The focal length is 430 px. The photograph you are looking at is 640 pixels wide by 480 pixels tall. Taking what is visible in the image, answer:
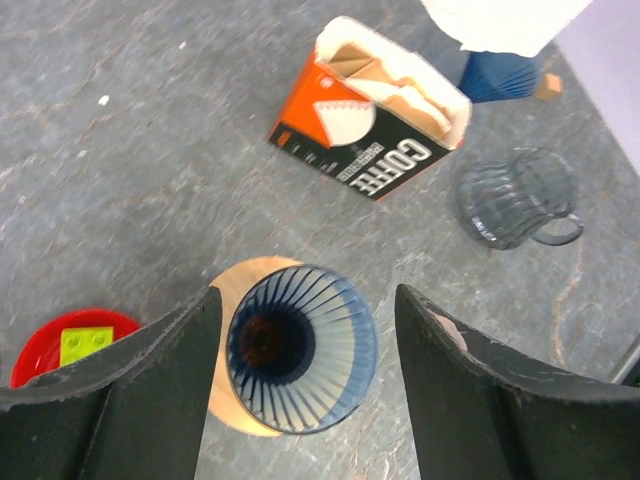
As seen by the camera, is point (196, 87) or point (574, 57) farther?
point (574, 57)

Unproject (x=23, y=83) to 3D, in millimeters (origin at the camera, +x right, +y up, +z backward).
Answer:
(-252, 133, -359)

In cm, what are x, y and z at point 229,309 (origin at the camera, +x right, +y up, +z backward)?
(-6.1, -4.6, -28.8)

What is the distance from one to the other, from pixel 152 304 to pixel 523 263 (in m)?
0.429

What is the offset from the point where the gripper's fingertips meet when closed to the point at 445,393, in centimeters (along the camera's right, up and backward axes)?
(3.2, -1.4, 5.7)

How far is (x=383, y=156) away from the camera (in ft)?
1.272

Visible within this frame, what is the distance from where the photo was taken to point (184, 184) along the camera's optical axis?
39.3 cm

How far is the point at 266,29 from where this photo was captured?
18.39 inches

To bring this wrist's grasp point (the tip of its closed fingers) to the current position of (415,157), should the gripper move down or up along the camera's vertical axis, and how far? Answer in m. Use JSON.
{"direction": "up", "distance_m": 0.090}

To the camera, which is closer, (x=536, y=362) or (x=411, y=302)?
(x=536, y=362)

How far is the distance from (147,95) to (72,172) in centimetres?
10.0

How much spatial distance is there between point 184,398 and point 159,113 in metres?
0.354

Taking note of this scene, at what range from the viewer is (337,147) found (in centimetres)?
40.2

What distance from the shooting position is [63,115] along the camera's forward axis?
1.199 feet

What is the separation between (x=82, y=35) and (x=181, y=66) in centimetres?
8.9

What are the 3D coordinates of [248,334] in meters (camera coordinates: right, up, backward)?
(-0.048, -0.063, -0.287)

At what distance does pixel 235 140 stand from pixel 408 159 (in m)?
0.168

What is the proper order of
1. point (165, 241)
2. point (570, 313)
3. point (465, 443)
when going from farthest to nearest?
point (570, 313) > point (165, 241) > point (465, 443)

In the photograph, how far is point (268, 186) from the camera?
425mm

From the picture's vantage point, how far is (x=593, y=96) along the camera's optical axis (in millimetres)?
673

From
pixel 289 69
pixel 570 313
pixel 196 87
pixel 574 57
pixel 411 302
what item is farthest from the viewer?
pixel 574 57

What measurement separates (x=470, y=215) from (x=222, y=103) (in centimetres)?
29.2

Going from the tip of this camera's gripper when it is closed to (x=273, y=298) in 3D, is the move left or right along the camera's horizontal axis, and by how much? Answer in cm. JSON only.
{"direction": "left", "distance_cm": 2.5}

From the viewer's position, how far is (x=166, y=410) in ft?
0.297

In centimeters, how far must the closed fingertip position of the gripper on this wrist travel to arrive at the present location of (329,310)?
14.2

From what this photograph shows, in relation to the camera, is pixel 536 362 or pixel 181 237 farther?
pixel 181 237

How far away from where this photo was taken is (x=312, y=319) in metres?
0.302
